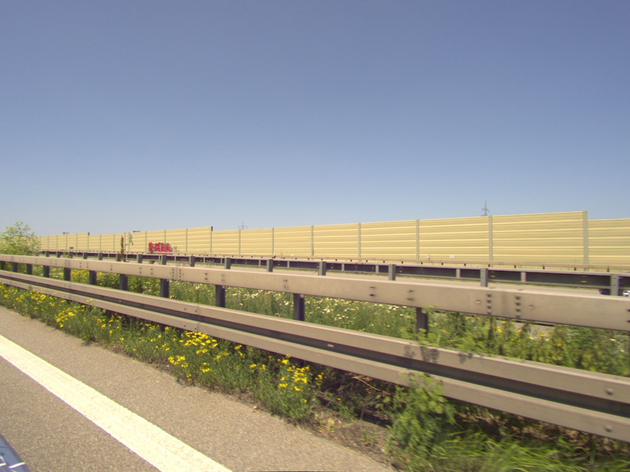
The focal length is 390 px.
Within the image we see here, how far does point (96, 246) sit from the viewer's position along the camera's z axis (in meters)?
63.9

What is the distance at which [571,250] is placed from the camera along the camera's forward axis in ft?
76.6

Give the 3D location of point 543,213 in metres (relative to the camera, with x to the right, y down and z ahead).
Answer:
(13.71, -1.30, 24.23)

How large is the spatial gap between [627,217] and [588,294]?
2459 cm

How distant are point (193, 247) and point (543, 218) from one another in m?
36.3

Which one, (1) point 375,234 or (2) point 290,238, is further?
(2) point 290,238

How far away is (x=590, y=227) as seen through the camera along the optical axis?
74.8 ft

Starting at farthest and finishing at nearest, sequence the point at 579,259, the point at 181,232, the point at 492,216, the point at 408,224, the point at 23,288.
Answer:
the point at 181,232
the point at 408,224
the point at 492,216
the point at 579,259
the point at 23,288

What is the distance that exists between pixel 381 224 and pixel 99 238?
52.0 m

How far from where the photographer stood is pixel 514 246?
25.2 m

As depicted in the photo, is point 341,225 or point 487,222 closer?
point 487,222

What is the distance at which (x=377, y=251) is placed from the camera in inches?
1226

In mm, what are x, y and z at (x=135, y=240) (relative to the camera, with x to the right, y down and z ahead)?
(-25894, 630, 55568)

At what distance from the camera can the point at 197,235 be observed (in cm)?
4624

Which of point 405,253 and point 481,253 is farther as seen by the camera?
point 405,253

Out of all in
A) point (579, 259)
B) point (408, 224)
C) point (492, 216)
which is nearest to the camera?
point (579, 259)

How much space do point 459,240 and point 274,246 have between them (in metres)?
17.7

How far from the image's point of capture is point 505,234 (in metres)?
25.5

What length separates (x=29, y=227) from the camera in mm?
11765

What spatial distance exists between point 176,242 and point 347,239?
2572 cm

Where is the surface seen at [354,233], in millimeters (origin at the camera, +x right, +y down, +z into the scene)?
(3202, -188, 32543)

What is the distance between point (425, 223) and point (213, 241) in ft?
81.8

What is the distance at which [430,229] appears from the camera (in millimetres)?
28612
